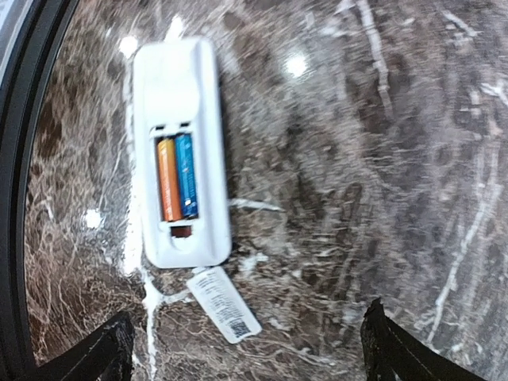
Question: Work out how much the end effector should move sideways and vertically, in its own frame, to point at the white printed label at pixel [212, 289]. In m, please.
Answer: The sideways and vertical offset from the gripper's axis to the white printed label at pixel [212, 289] is 0.021m left and 0.032m down.

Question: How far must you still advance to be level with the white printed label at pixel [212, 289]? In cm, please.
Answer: The white printed label at pixel [212, 289]: 5.2cm.

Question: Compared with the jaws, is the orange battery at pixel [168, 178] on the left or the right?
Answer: That's left.

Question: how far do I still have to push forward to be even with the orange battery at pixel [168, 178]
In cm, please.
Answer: Roughly 6.6cm ahead of the tips.

